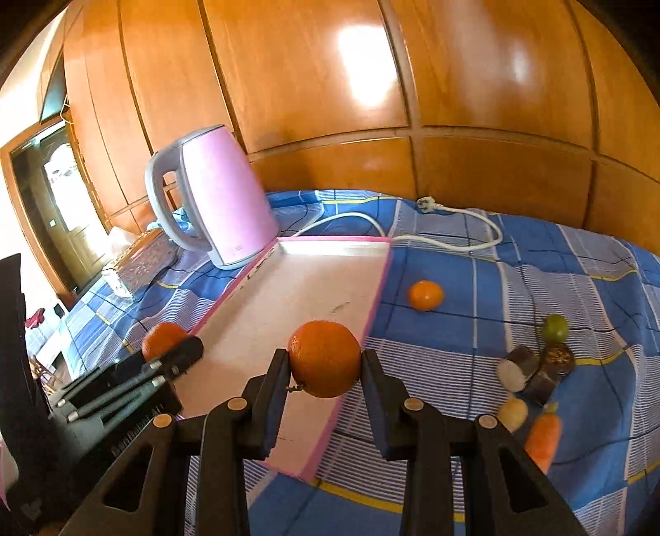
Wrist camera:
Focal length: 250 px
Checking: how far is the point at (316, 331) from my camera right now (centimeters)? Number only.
11.4
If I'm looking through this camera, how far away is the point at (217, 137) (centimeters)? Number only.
31.1
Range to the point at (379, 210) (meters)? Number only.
0.448
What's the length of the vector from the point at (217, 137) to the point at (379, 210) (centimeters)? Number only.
30.9
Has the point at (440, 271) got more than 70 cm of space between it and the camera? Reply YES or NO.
NO
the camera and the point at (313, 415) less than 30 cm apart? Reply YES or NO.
YES
